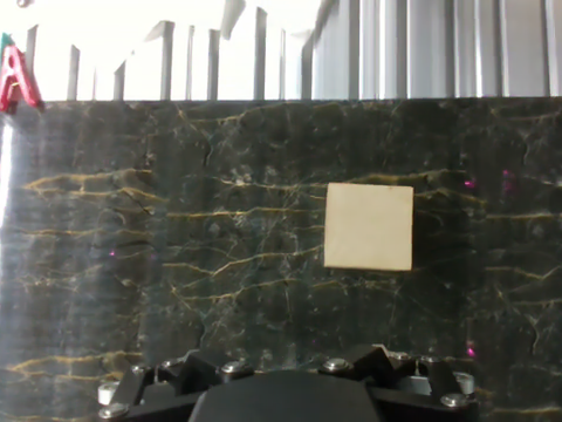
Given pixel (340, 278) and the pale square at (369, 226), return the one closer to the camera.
the pale square at (369, 226)
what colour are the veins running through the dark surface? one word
gold
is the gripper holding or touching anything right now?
no, it doesn't seem to be
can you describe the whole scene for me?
a plain, light-coloured square piece lies on a dark, marble-look surface, with part of a black gripper showing at the bottom edge. along the top there's a ridged, silvery-white background that's very bright on the left. a bit of something red, like a clip, pokes in at the upper left.
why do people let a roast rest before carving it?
resting lets the juices settle back into the meat so less runs out when you cut it.
